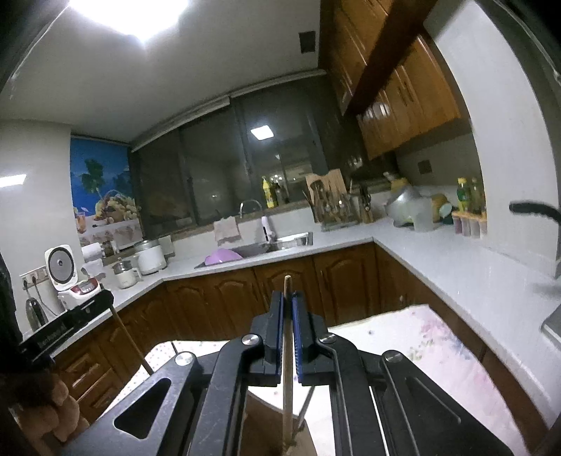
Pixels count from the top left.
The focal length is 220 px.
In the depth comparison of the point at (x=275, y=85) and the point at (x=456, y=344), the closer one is the point at (x=456, y=344).
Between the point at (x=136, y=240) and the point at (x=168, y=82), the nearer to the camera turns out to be the point at (x=168, y=82).
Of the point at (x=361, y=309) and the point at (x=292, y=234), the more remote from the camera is the point at (x=292, y=234).
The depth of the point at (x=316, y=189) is 148 cm.
